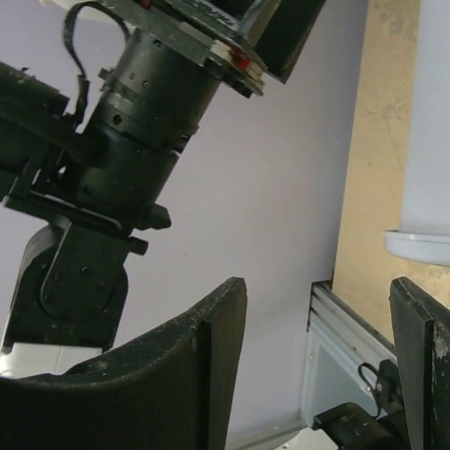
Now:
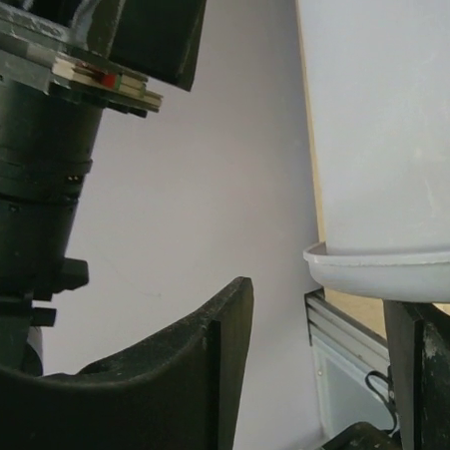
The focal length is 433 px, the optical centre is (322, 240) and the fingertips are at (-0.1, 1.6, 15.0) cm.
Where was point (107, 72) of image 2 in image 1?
[245, 57]
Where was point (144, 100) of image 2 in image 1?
[256, 84]
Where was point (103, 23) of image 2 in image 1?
[261, 21]
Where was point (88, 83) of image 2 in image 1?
[231, 63]
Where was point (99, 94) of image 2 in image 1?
[234, 73]
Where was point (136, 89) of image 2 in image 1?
[256, 74]
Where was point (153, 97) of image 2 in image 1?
[260, 83]
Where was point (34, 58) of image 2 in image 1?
[192, 36]
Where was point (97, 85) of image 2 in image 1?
[234, 66]
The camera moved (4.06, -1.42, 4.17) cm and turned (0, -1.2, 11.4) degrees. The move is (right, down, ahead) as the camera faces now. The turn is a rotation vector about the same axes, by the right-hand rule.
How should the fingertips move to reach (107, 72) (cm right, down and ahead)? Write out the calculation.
Same point in image 1: (245, 57)
Lens distortion: small
With the camera's turn undone = (245, 57) rotated by (0, 1.2, -11.4) degrees = (220, 76)
Disparity in x = 220 - 107 = 113 px
Pixels from centre = 220 - 322 = -102 px
Depth = (focal length * move right - pixels from centre * move ahead) / disparity = (433 * 4.06 - (-102) * 4.17) / 113 = (1757.98 - (-425.34)) / 113 = 2183.32 / 113 = 19.3 cm
Right of the camera ~ -9.7 cm
Down from the camera ~ -7.6 cm
From the fingertips = (right, down, depth) - fingertips = (-9.7, -7.6, 19.3) - (-0.1, 1.6, 15.0) = (-9.6, -9.2, 4.3) cm
Between the fingers? no
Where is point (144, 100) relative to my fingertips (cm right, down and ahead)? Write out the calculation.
Same point in image 1: (256, 84)
Lens distortion: small
With the camera's turn undone = (256, 84) rotated by (0, 1.2, -11.4) degrees = (236, 100)
Disparity in x = 236 - 144 = 92 px
Pixels from centre = 236 - 322 = -86 px
Depth = (focal length * move right - pixels from centre * move ahead) / disparity = (433 * 4.06 - (-86) * 4.17) / 92 = (1757.98 - (-358.62)) / 92 = 2116.6 / 92 = 23.0 cm
Right of the camera ~ -9.6 cm
Down from the camera ~ -7.5 cm
From the fingertips = (right, down, depth) - fingertips = (-9.6, -7.5, 23.0) - (-0.1, 1.6, 15.0) = (-9.5, -9.1, 8.0) cm
Between the fingers? no
